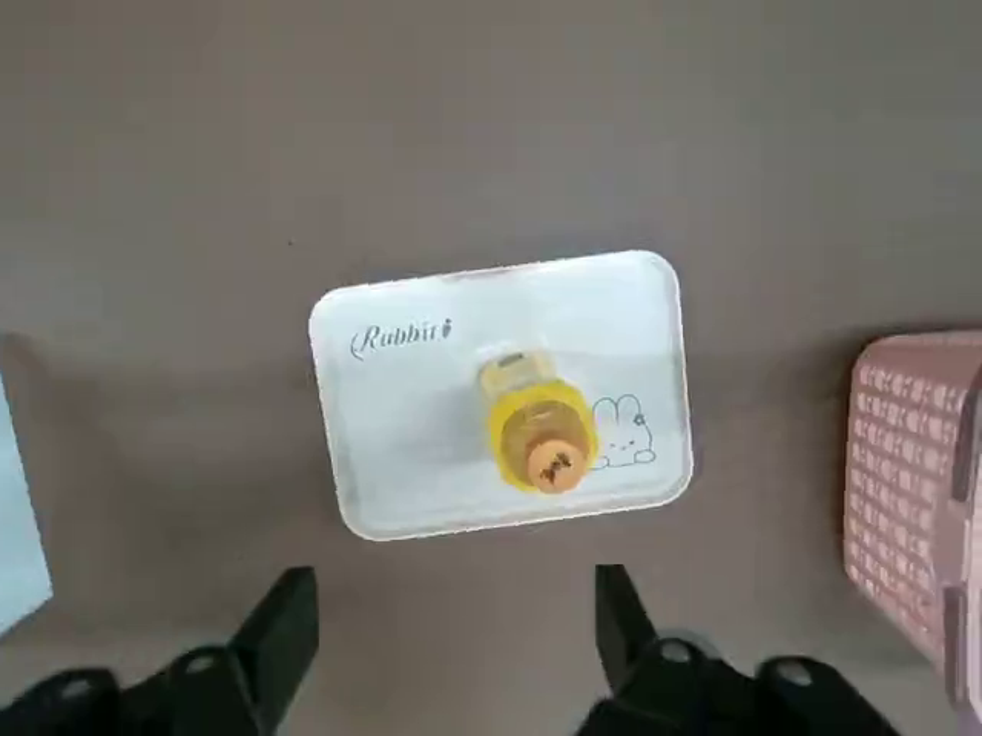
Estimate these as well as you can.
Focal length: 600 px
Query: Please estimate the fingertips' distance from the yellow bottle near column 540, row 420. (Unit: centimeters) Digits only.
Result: 16.5
